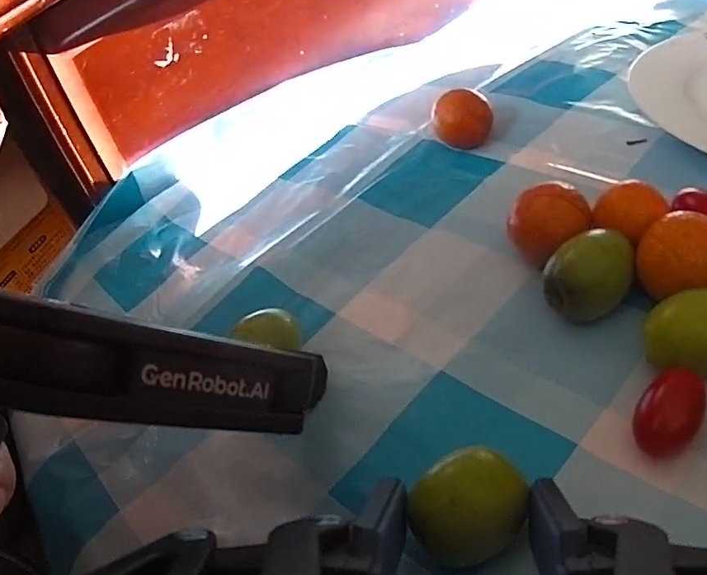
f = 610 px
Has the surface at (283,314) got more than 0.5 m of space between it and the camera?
no
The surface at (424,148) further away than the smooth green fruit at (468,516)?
yes
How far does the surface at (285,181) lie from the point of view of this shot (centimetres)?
34.4 cm
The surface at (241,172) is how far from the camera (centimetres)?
36.9 cm
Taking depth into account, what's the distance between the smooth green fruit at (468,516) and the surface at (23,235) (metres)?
0.460 m
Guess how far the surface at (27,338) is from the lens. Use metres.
0.102 m
